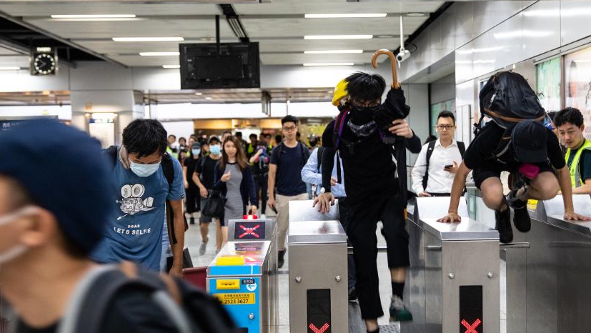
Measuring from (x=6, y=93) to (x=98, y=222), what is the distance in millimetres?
23578

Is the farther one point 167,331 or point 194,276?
point 194,276

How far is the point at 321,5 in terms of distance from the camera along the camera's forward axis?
37.1 feet

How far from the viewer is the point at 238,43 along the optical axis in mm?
12063

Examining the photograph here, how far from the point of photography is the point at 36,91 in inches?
813

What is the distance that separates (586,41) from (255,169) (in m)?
8.17

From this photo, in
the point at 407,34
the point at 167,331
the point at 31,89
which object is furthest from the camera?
the point at 31,89

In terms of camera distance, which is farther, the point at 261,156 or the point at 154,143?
the point at 261,156

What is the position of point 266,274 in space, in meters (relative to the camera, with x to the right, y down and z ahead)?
(-0.17, 0.64, 3.97)

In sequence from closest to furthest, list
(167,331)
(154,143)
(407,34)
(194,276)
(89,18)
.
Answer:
(167,331) → (154,143) → (194,276) → (89,18) → (407,34)

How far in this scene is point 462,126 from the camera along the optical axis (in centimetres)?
1162

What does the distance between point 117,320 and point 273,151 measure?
7330 mm

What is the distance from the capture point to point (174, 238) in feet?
13.6

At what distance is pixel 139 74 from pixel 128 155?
1714 cm

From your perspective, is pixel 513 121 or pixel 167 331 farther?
pixel 513 121

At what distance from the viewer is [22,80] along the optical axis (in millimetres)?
20315

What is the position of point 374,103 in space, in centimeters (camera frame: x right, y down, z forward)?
(47, -37, 397)

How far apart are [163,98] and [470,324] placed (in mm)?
24178

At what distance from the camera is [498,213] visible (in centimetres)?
430

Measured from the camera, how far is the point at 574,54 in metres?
7.05

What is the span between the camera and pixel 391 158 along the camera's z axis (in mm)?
4060

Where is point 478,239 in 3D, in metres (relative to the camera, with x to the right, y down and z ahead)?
(1.00, 0.40, 3.63)

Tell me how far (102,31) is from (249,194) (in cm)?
668
